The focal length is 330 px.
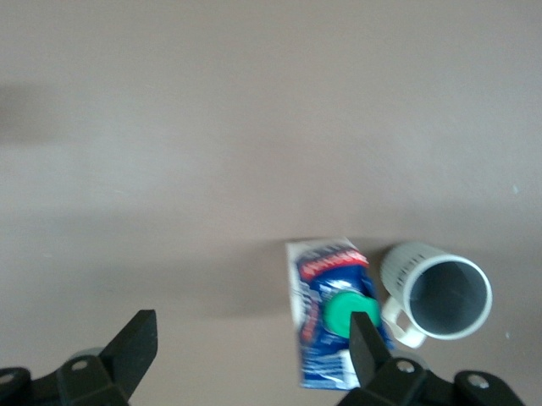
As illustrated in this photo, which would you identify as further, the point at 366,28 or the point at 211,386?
the point at 211,386

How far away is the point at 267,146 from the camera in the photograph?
1.338ft

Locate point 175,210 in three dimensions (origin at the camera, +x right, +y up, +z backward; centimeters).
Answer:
(-12.5, -0.5, -41.8)

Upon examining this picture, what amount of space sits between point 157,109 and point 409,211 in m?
0.339

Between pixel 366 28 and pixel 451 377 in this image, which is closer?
pixel 366 28

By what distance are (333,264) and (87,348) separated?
15.12 inches

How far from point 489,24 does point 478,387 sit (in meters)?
0.444

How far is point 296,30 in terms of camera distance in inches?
15.61

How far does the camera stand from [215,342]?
0.429 metres

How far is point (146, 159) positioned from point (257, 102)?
0.513 ft

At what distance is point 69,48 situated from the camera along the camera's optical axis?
0.409 meters

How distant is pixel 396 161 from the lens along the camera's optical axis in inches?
15.86

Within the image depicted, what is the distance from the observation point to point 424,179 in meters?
0.403

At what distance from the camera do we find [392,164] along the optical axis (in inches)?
15.88

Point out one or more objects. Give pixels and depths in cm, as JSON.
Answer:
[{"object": "cup", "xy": [440, 292], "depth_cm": 39.5}, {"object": "milk", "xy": [331, 326], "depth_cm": 21.7}]

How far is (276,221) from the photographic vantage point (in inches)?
16.30

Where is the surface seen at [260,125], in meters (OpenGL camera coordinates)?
(-0.016, 0.100, -0.406)
